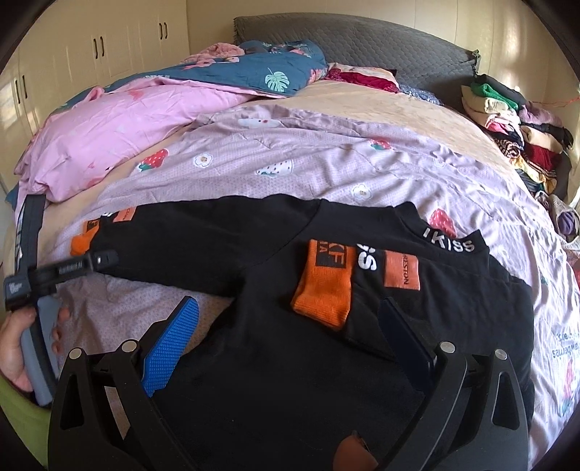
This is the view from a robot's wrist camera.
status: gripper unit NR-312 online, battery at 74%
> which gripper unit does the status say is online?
NR-312
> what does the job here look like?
folding clothes on a bed
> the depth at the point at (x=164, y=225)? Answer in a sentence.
In camera coordinates, the point at (x=164, y=225) has a depth of 26.2 centimeters.
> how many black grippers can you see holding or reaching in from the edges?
three
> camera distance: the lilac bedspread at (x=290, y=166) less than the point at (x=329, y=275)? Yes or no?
no
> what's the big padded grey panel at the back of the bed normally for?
it's a headboard, used for leaning against and finishing off the head of the bed.
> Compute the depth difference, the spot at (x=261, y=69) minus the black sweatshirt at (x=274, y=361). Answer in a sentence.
The extra depth of the spot at (x=261, y=69) over the black sweatshirt at (x=274, y=361) is 51.6 centimeters.
